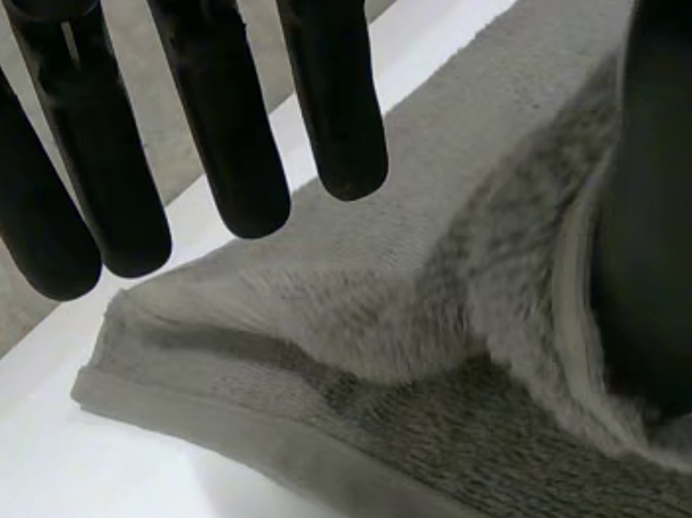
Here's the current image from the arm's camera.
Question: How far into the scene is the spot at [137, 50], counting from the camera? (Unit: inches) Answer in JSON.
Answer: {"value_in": 25.3}

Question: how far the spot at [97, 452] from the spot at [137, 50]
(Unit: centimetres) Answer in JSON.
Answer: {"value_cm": 38.8}

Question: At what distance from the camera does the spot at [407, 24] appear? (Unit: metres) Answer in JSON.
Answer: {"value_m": 0.634}

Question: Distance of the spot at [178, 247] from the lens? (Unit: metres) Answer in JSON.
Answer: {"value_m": 0.545}

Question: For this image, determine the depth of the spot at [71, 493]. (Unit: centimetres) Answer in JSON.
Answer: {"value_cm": 34.6}

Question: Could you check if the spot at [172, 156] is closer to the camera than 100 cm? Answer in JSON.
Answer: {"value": true}

